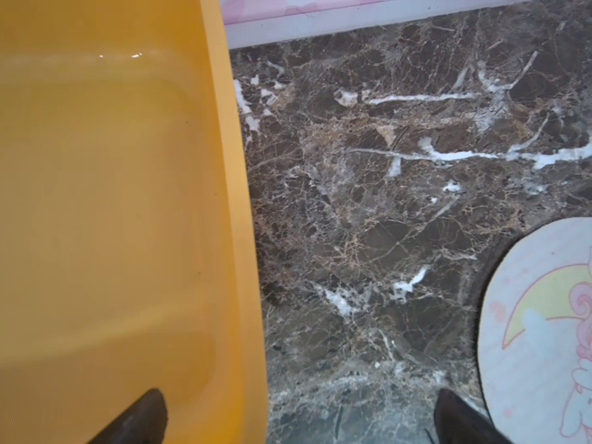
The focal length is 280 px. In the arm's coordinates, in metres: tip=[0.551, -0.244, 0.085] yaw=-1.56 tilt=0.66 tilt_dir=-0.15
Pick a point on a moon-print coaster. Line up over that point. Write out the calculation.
Moon-print coaster: at (591, 338)
Going straight down, the gripper lands at: (285, 360)
Gap right in the picture ≈ 0.204 m
Gap up in the picture ≈ 0.008 m
Picture right, in the arm's axes = (cos(yaw), sin(yaw)) = (cos(-1.56), sin(-1.56)) = (0.011, -1.000)
Picture up, in the arm's axes = (-sin(yaw), cos(yaw)) = (1.000, 0.011)
Move = gap right × picture right + gap up × picture up = 0.204 × (0.011, -1.000) + 0.008 × (1.000, 0.011) = (0.010, -0.204) m
Goal = tip + move = (0.551, -0.244) + (0.010, -0.204) = (0.561, -0.448) m
Length of the move = √(0.010² + (-0.204)²) = 0.204 m
Lined up to begin with (within 0.02 m)? 0.204 ≥ 0.02, so no
